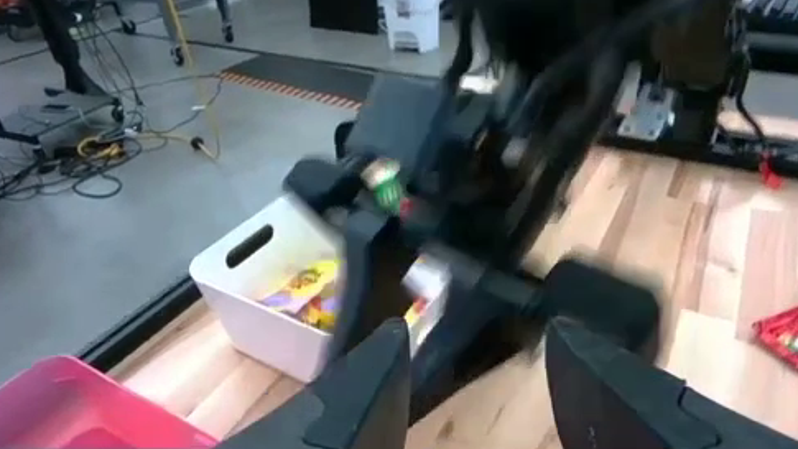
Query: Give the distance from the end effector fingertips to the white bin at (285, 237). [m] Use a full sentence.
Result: The white bin at (285, 237) lies roughly 0.415 m from the fingertips.
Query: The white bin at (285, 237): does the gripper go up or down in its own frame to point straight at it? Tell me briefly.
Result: Move down.
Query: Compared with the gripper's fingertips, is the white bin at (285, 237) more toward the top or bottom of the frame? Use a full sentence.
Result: The white bin at (285, 237) is nearer the top of the frame than the gripper's fingertips.
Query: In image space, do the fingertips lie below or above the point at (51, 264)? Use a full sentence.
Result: In the 2D image, the fingertips are below the point at (51, 264).
